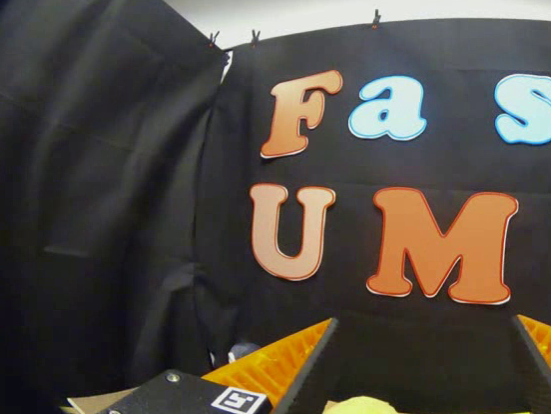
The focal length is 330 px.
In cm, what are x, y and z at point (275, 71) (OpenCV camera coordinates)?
(-4.2, -60.7, 123.9)

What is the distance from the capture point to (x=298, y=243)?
0.974m

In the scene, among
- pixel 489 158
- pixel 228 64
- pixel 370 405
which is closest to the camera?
pixel 370 405

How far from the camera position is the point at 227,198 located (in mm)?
1202

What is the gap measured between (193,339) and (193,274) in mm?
274

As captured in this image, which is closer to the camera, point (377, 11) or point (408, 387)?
point (408, 387)

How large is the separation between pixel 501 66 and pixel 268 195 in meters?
0.878

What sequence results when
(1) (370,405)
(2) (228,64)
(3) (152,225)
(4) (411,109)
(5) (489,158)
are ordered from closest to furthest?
(1) (370,405)
(5) (489,158)
(4) (411,109)
(3) (152,225)
(2) (228,64)

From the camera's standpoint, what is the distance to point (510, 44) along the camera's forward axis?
28.40 inches

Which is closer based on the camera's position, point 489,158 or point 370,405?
point 370,405

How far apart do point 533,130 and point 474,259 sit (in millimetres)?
437

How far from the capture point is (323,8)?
1.368 metres

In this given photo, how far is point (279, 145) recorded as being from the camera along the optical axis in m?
1.110

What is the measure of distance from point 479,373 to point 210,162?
118.1 cm

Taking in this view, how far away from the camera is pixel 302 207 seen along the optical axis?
0.991 metres

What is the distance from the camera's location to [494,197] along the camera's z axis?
2.181 ft

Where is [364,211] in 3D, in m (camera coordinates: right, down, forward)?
(0.241, 0.014, 0.866)

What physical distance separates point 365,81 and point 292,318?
0.886 meters

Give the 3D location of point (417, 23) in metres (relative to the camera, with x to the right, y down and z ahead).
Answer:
(0.439, -0.771, 0.939)

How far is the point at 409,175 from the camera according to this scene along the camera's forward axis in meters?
0.815

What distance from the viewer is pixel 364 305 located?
81.4cm

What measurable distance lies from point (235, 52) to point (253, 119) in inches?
20.81

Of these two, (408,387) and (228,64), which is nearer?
(408,387)
